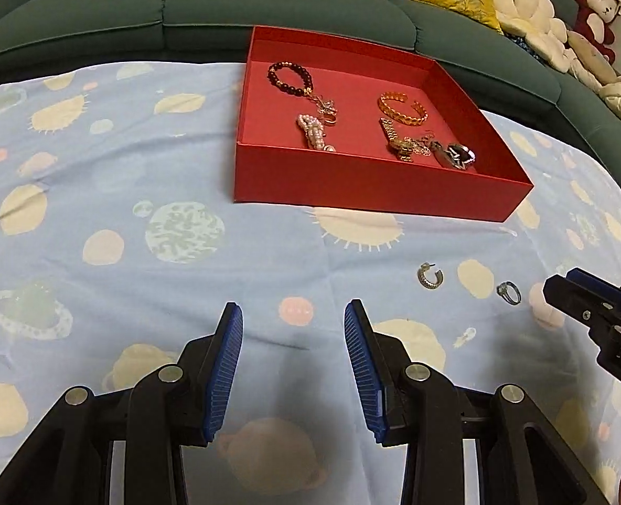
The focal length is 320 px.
<question>What's the distance to the spot at [67, 2] from the camera position in cm? Just the number.</question>
<answer>52.6</answer>
<question>How far from the camera would you say the spot at [254, 206] is in cm? Just the number.</question>
<answer>21.5</answer>
<question>Is the distance from the camera to the spot at [164, 261] smaller than the distance from the camera to the spot at [79, 336]? Yes or no?</question>
<answer>no</answer>
<question>I'd like the distance from the camera to the spot at [424, 20]. Report lengths in cm. Just the number.</question>
<answer>77.1</answer>
<question>Looking at this photo, would you say the spot at [206, 38] is nearer to the camera than the spot at [406, 172]? Yes or no?</question>
<answer>no</answer>
<question>Any idea how far the spot at [254, 206] is from the spot at [79, 336] in cm? Just the number.</question>
<answer>13.9</answer>
